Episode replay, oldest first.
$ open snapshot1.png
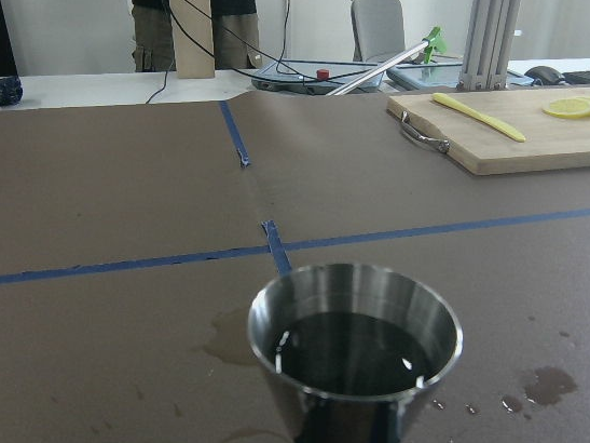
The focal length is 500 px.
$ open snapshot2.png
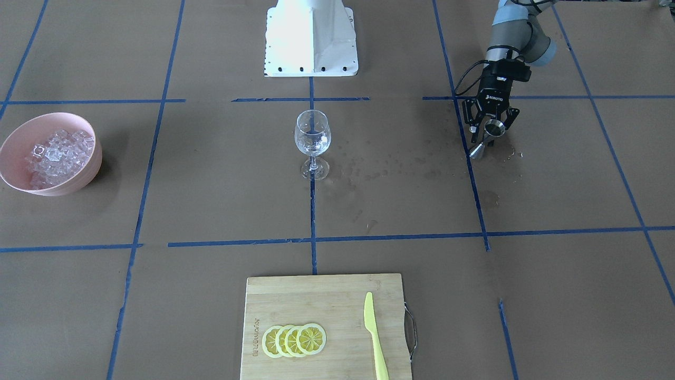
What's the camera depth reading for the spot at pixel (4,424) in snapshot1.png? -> 231 millimeters
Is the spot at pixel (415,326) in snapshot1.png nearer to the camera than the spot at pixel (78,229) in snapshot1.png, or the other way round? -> the spot at pixel (415,326) in snapshot1.png
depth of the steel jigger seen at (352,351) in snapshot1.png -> 136 millimeters
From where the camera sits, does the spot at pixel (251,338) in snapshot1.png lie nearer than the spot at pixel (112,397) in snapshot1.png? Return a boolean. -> true
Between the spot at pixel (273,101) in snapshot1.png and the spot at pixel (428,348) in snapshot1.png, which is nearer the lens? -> the spot at pixel (428,348) in snapshot1.png
